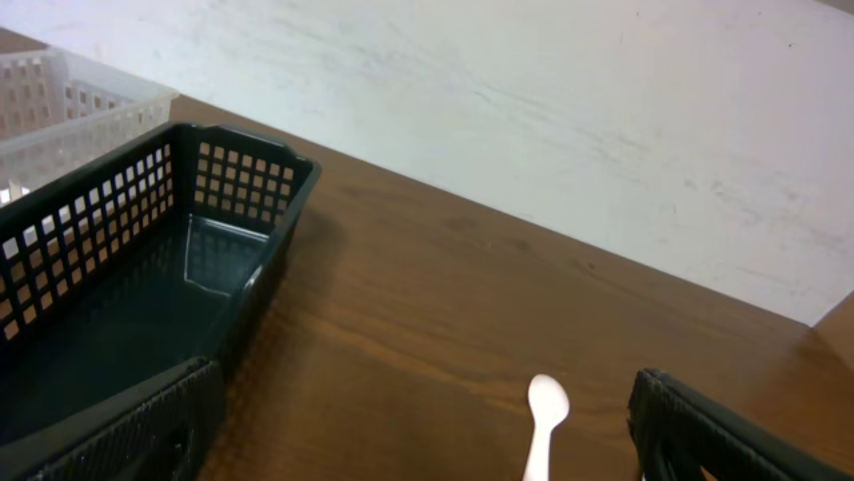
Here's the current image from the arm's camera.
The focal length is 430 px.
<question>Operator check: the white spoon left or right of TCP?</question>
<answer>Should be right.</answer>
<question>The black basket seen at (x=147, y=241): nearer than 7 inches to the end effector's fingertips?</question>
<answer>No</answer>
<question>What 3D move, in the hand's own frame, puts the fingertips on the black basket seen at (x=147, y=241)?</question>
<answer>It's 8.6 inches to the left, 2.8 inches down and 9.2 inches forward in the gripper's frame.</answer>
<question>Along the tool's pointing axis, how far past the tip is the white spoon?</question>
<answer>About 7.6 inches, forward only.</answer>
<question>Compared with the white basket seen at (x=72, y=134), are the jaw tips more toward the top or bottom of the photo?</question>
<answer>The jaw tips are nearer the bottom of the photo than the white basket seen at (x=72, y=134).</answer>
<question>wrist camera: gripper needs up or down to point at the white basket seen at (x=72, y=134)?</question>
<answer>Move the hand up.</answer>
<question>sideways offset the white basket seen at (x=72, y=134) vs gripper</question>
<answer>It comes to 9.4 inches to the left.</answer>
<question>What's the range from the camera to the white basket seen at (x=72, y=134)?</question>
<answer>It's roughly 11.4 inches from the lens.</answer>
